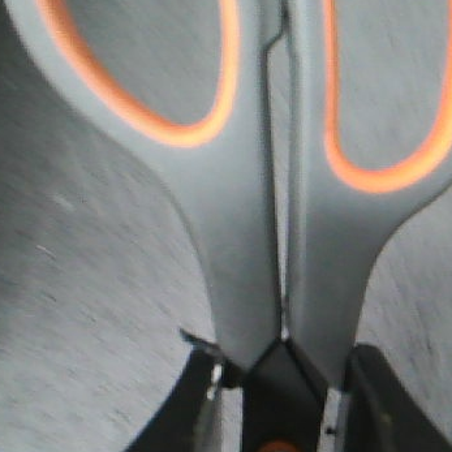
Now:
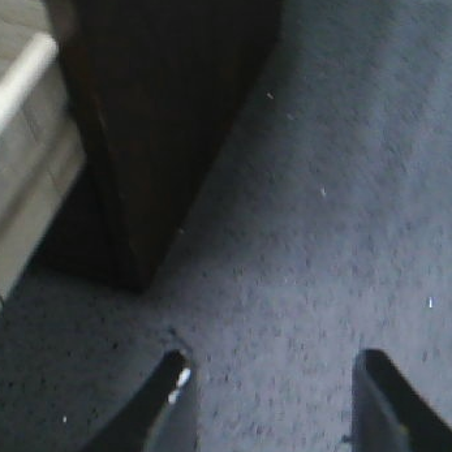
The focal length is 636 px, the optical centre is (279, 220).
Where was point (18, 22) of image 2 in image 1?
out of view
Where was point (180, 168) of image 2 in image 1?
out of view
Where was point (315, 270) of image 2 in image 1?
[68, 336]
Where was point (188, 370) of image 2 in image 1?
on the gripper
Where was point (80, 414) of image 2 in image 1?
out of view
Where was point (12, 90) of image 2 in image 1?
out of view
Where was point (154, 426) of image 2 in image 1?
on the gripper
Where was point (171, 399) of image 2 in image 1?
on the gripper
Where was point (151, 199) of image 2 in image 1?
out of view
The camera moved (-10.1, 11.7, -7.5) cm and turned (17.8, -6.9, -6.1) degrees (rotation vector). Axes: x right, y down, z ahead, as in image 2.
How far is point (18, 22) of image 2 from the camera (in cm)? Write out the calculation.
Same point in image 1: out of view, so can't triangulate
Depth ≈ 22.4 cm
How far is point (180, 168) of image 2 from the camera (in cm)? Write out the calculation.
Same point in image 1: out of view, so can't triangulate
Depth ≈ 35.5 cm
